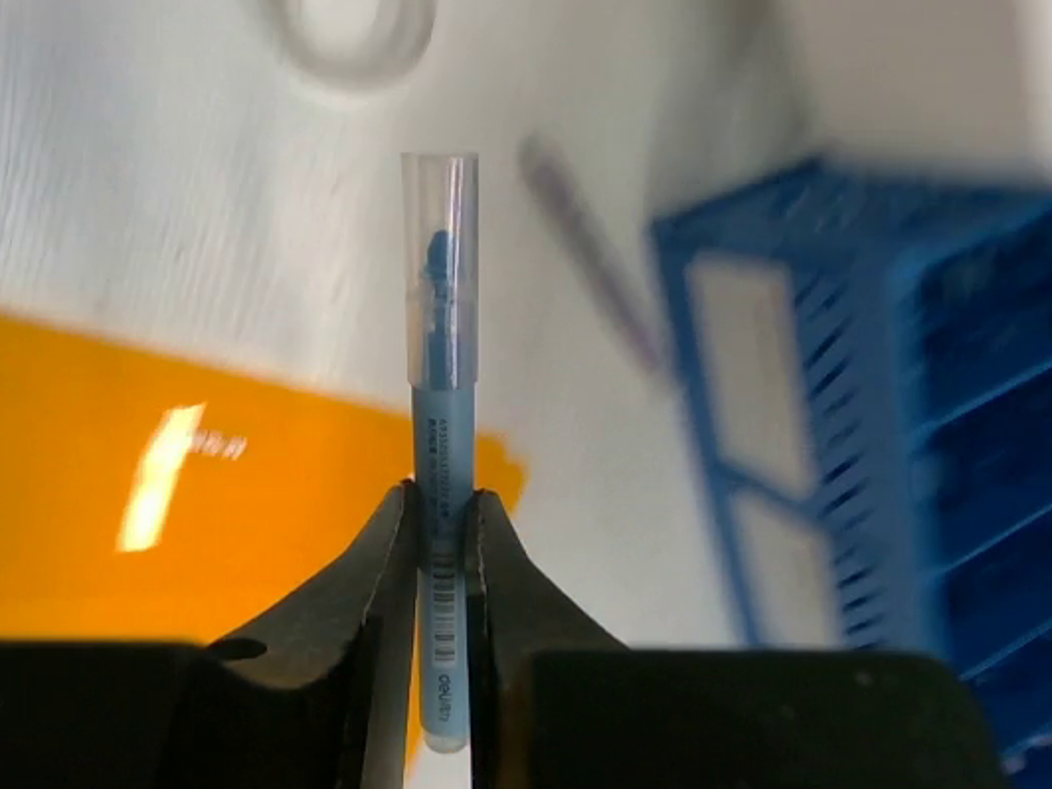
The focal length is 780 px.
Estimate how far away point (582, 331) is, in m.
0.322
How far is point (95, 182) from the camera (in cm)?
24.6
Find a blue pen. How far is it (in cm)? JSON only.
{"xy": [439, 366], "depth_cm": 13.6}
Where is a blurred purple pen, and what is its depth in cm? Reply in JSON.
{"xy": [588, 248], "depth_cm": 30.8}
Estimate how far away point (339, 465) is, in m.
0.301
